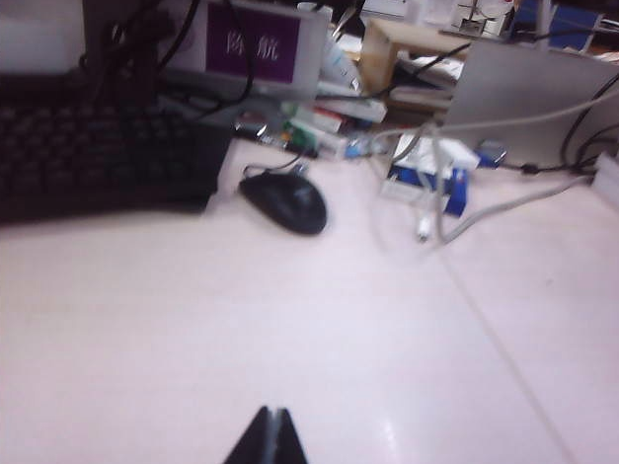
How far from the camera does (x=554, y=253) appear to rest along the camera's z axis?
18.90 inches

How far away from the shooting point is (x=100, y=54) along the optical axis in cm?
48.4

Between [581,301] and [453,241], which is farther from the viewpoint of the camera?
[453,241]

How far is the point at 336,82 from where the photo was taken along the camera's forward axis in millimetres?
707

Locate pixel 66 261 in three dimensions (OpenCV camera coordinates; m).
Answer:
(-0.186, 0.022, 0.349)

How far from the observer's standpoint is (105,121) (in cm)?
44.6

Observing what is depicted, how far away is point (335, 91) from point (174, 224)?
13.87 inches

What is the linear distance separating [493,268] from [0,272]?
1.366 ft

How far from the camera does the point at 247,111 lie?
0.605m

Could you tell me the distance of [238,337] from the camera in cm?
31.1

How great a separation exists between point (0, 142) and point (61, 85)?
0.166 meters

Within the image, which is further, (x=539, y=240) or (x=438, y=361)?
(x=539, y=240)

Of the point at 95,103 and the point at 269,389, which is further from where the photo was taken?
the point at 95,103

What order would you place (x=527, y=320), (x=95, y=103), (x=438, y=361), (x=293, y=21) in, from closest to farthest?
(x=438, y=361) → (x=527, y=320) → (x=95, y=103) → (x=293, y=21)

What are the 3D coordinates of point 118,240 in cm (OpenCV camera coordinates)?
(-16.0, 0.7, 38.0)

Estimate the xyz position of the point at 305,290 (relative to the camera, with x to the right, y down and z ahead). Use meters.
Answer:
(-0.003, 0.048, 0.363)

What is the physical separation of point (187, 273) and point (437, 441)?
0.712ft

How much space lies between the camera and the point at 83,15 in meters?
0.467

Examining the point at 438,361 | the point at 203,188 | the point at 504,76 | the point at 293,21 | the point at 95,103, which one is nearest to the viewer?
the point at 438,361

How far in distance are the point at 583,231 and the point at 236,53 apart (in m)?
0.475

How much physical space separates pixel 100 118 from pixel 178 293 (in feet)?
0.725

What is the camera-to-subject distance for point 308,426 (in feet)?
0.861

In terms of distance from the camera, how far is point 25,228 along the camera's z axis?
1.226ft
